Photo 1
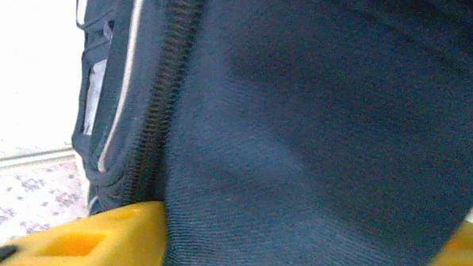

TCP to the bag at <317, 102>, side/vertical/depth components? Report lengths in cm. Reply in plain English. Approximately 1.2 centimeters to the right, 4.2 centimeters up and 1.0 centimeters back.
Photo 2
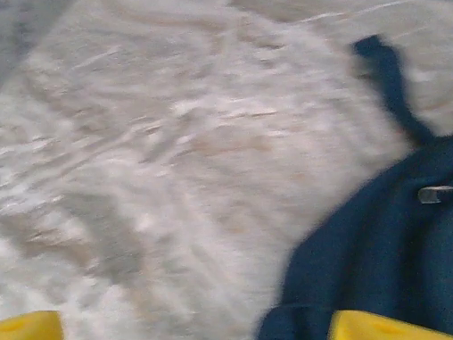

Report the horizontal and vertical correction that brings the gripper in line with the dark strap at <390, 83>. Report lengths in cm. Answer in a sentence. Translate 16.3 centimeters to the right and 3.4 centimeters up.
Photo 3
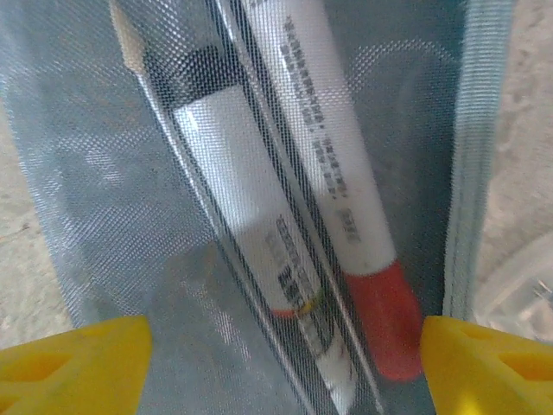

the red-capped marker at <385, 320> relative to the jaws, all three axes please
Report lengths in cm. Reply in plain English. Looks like 2.8 centimeters to the right, 0.2 centimeters up and 0.4 centimeters forward.
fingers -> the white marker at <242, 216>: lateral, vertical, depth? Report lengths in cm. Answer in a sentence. Shift 1.1 centimeters to the left, 3.2 centimeters up and 1.0 centimeters forward.
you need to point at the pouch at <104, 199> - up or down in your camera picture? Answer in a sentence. That's a move up.
